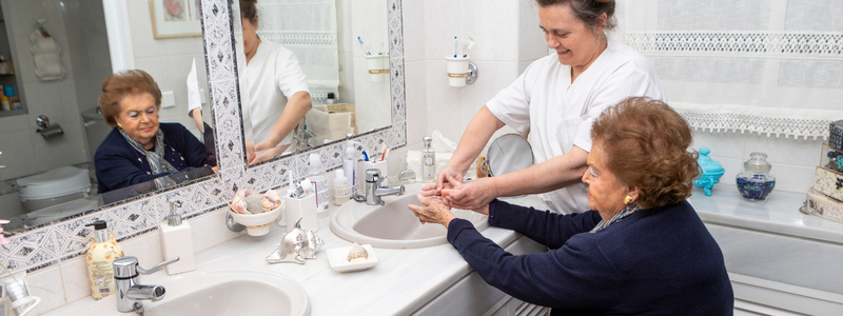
Okay, how far behind the soap dispenser near column 102, row 260 does point column 836, row 71 sit?
=> 0.77 m
Range to the white bathroom sink near column 394, row 222?
=> 2.31 m
Is point column 668, row 257 located more distant from the camera compared to the white uniform top near column 572, row 105?
=> nope
camera to point column 406, row 68 distance pls
=> 2.66 m
Estimate the distance from the camera to point column 285, row 60.
=> 2.11 m
Checking: how far is the white bathroom sink near column 394, row 222 from point column 668, row 257?
=> 0.99 m
